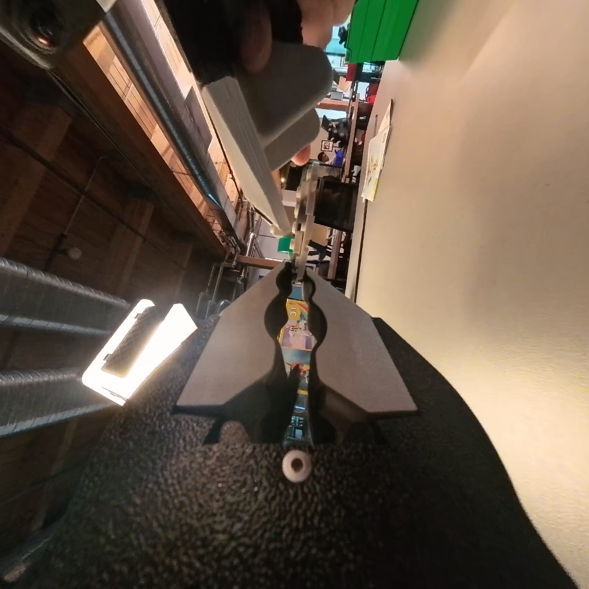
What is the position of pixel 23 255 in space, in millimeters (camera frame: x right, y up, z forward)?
(-2450, 351, 2234)

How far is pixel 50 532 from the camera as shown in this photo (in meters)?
2.311

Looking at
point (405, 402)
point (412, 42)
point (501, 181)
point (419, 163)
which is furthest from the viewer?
point (412, 42)

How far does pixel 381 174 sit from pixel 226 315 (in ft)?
1.553

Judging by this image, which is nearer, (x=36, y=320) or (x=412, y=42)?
(x=412, y=42)

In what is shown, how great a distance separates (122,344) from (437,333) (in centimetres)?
56.1

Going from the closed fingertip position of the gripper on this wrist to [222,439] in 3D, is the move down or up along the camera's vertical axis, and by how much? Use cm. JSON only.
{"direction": "down", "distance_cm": 4.9}

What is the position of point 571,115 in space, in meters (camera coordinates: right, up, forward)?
(0.111, 0.072, 0.099)

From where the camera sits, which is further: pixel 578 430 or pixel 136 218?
pixel 136 218

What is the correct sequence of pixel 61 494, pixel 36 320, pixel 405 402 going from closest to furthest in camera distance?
pixel 405 402 < pixel 36 320 < pixel 61 494

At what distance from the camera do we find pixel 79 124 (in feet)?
7.913

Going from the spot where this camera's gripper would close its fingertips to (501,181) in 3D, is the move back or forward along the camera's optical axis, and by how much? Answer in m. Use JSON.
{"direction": "back", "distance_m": 0.018}

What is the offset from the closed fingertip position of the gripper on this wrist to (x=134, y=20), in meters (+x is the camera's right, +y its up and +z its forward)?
(-1.283, 2.187, 1.834)

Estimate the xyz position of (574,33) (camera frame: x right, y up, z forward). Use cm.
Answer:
(11.8, 11.0, 10.4)

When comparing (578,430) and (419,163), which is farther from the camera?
(419,163)

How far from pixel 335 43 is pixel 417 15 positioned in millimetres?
6545

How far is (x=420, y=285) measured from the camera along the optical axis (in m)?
0.213

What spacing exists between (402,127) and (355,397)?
422 mm

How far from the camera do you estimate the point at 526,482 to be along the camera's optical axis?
0.303 ft

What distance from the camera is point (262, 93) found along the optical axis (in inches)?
4.31

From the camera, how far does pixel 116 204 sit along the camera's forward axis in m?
3.109

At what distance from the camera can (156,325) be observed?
0.519 meters

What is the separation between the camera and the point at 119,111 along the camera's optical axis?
2.306 metres

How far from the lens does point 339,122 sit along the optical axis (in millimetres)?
3299

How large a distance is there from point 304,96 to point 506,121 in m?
0.117

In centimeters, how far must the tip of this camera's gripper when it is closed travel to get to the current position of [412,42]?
49.6

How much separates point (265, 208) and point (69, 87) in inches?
124.99
